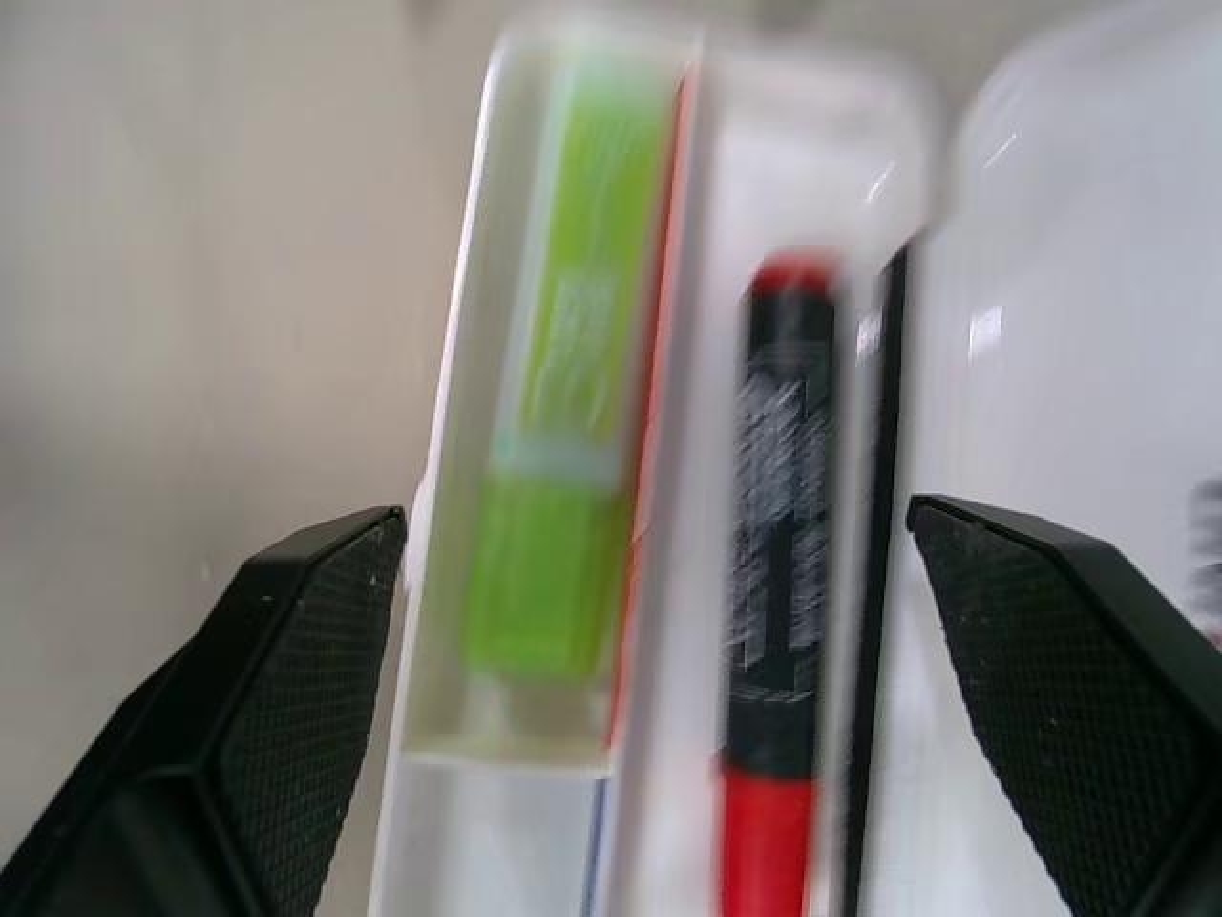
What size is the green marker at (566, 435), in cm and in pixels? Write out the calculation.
Real span: about 12.2 cm
Opposite edges: (532, 675), (621, 61)
Span in pixels = sqrt((621 - 532)^2 + (675 - 61)^2) = 620 px
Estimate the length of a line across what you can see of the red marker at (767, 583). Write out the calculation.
Real span: about 1.7 cm
Opposite edges: (734, 582), (825, 587)
Span in pixels = sqrt((825 - 734)^2 + (587 - 582)^2) = 91 px
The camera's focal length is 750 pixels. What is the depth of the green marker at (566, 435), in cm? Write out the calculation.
Depth = focal length * real span / span in pixels = 750 * 12.2 / 620 = 14.8 cm
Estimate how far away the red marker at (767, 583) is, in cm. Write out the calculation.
Depth = focal length * real span / span in pixels = 750 * 1.7 / 91 = 14.0 cm
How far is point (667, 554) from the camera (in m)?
0.151
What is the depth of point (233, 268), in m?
0.154
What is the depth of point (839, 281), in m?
0.147
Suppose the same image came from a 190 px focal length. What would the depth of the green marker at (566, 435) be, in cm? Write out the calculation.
Depth = focal length * real span / span in pixels = 190 * 12.2 / 620 = 3.7 cm
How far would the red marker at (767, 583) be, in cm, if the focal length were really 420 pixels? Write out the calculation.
Depth = focal length * real span / span in pixels = 420 * 1.7 / 91 = 7.8 cm
